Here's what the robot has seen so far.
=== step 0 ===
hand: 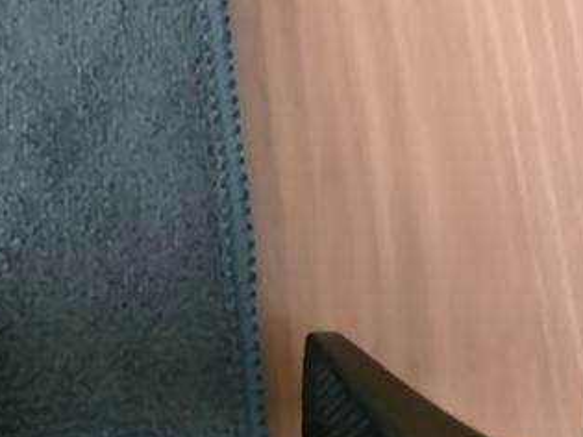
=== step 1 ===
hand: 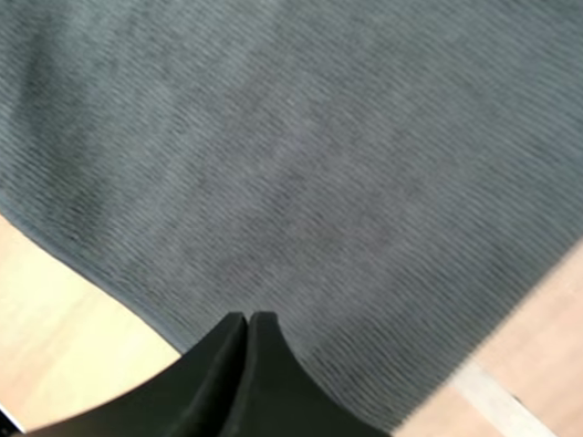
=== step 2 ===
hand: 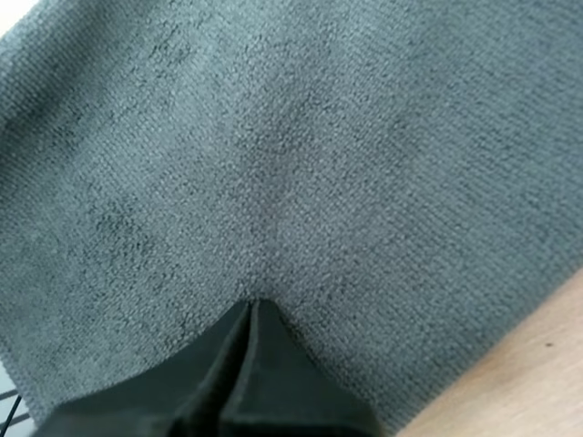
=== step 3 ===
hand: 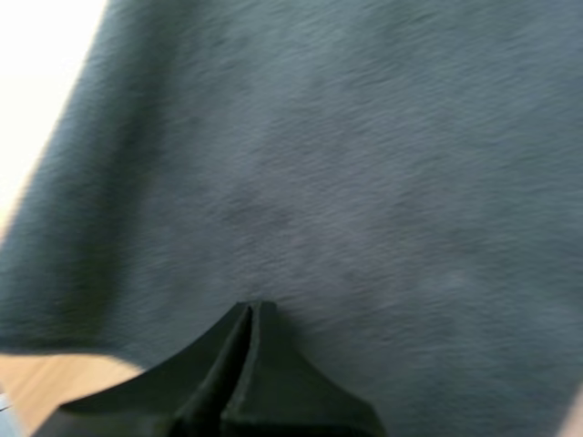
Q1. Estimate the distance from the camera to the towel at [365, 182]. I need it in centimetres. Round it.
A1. 12 centimeters

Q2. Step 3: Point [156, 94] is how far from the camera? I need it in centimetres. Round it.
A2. 14 centimeters

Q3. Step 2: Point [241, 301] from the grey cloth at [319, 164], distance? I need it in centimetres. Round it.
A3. 5 centimeters

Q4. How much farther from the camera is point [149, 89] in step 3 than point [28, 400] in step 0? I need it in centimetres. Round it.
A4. 3 centimeters

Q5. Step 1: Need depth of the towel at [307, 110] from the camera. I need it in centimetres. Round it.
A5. 14 centimeters

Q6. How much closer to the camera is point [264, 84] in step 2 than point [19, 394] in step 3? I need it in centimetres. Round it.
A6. 4 centimeters

